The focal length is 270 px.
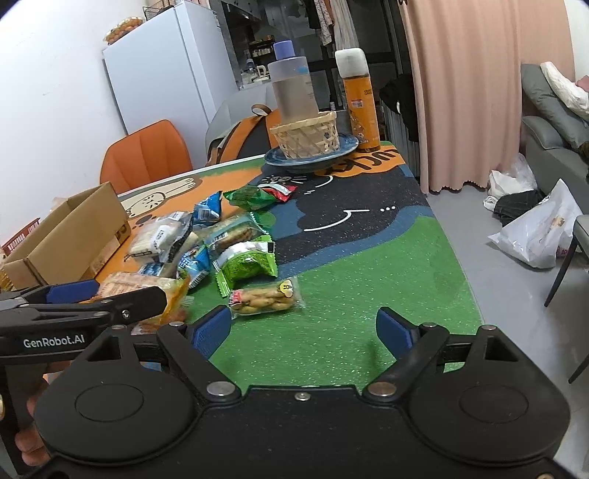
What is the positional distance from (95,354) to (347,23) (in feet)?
8.984

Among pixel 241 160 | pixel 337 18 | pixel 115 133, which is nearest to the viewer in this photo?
pixel 241 160

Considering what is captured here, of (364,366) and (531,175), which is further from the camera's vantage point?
(531,175)

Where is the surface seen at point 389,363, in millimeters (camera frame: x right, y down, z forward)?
(54, 75, 154)

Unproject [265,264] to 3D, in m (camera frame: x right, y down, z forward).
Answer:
(-0.032, 0.019, 0.240)

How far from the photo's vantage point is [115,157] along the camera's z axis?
1063mm

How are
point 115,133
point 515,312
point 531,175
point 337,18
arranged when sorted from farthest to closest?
1. point 337,18
2. point 531,175
3. point 115,133
4. point 515,312

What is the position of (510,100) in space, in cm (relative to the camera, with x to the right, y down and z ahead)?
(134.2, -92.2, 120.8)

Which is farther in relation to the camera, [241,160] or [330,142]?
[241,160]

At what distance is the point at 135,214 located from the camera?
1.631 feet

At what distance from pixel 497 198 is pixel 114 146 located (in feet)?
7.226

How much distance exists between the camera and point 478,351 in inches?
2.62

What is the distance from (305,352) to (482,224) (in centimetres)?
154.4

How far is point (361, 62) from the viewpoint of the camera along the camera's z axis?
36.4 cm

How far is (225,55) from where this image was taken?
125.1 cm

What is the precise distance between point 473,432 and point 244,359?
168mm

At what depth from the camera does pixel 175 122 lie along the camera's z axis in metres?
1.135

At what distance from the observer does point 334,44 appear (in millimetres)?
2090

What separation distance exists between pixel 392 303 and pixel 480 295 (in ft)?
3.480

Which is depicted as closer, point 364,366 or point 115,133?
point 364,366

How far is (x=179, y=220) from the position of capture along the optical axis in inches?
10.34

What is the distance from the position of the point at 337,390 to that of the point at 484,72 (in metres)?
1.862

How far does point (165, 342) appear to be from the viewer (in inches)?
2.93
